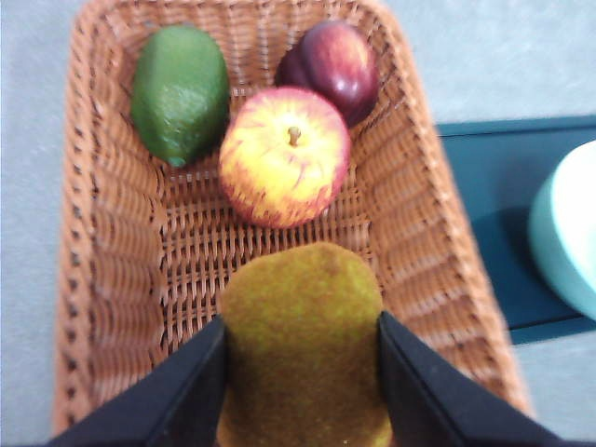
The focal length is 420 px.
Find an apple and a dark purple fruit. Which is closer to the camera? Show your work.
Apple: pixel (285, 155), depth ≈ 20.6 cm
Dark purple fruit: pixel (338, 65), depth ≈ 24.0 cm
Compare the depths: 20.6 < 24.0
Closer to the camera: apple
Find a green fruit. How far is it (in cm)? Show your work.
Position in the image: (179, 90)
Opposite edges: (175, 167), (184, 26)
Span in pixels = √((184 − 175)² + (167 − 26)²) = 141 px
True span ≈ 8.1 cm
Distance = focal length × true span / span in pixels = 420 × 8.1 / 141 = 24.1 cm
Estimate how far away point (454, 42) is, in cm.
36.7
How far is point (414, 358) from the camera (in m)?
0.09
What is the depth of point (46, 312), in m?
0.23
